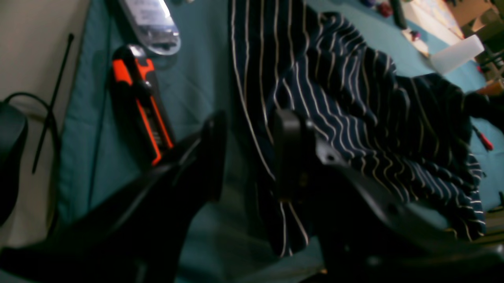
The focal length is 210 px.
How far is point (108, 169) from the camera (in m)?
0.203
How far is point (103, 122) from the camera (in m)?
0.214
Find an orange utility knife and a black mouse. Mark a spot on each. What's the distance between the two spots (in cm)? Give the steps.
Orange utility knife: at (135, 87), depth ≈ 22.5 cm
Black mouse: at (13, 118), depth ≈ 16.9 cm
Difference across the image ≈ 8.0 cm
Depth difference = 22.5 − 16.9 = 5.6 cm
Straight-line distance = √(difference across the image² + depth difference²) = √(8.0² + 5.6²) = 9.8 cm
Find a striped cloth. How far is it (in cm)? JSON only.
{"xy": [389, 118], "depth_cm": 42.8}
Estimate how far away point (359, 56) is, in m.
0.445
